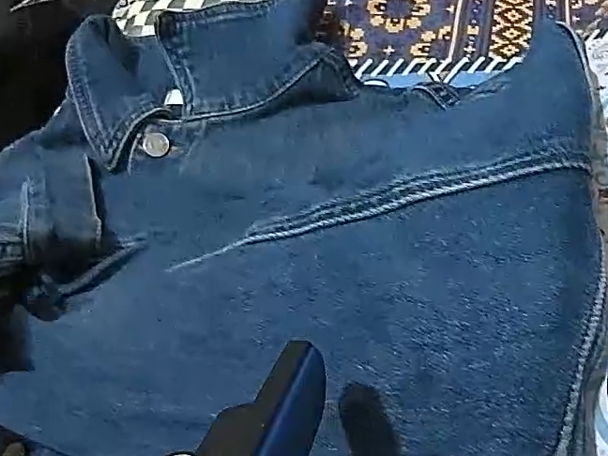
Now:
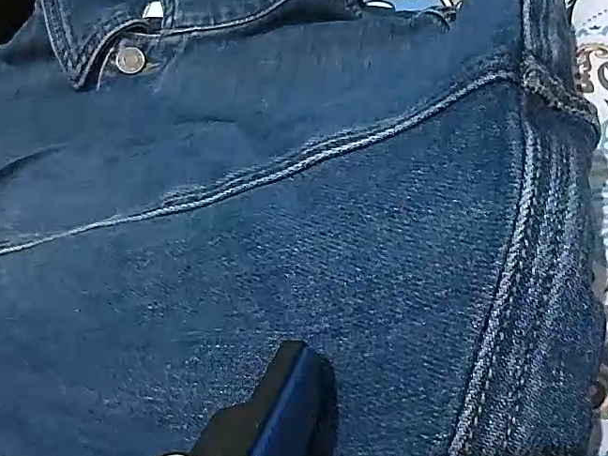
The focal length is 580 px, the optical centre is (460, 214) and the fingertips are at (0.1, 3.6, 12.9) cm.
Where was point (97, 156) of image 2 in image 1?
[130, 227]
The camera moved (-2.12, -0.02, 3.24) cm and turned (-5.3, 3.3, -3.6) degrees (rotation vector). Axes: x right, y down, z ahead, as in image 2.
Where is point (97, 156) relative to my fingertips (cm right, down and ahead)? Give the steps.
In image 1: (130, 227)
Lens distortion: too large to triangulate
Estimated depth ≈ 22.2 cm
Right of the camera ≈ -16.3 cm
Down from the camera ≈ -2.6 cm
Offset = (right, down, depth) − fingertips = (-16.3, -2.6, 22.2) − (0.1, 3.6, 12.9) = (-16.4, -6.2, 9.3) cm
Would closing now pinch that exact spot? no
